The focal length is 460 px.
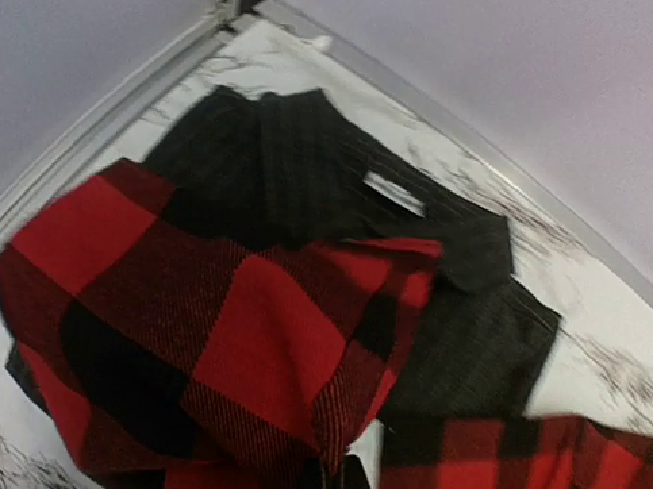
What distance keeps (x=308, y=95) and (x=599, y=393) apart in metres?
0.280

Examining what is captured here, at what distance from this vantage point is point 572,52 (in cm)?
24.2

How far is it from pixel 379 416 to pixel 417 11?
26.4cm

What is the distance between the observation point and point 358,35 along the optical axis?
0.336m

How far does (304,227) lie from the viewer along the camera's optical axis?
0.221 meters

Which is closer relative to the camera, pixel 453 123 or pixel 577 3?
pixel 577 3

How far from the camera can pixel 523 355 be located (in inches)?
8.94

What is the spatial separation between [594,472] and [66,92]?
43.4 cm

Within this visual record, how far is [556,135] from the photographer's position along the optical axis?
298 millimetres

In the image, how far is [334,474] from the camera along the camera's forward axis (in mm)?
82

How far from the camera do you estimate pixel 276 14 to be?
346mm

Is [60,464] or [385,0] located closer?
[60,464]

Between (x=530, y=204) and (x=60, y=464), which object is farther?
(x=530, y=204)

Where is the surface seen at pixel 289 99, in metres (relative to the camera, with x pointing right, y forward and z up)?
(-0.021, 0.255, 0.084)

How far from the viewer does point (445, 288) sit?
9.04 inches

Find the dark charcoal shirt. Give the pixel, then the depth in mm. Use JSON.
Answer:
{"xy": [337, 176], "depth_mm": 238}

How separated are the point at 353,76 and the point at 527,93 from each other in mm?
127

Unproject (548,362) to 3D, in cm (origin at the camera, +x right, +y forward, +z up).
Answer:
(14.5, 26.9, -7.8)
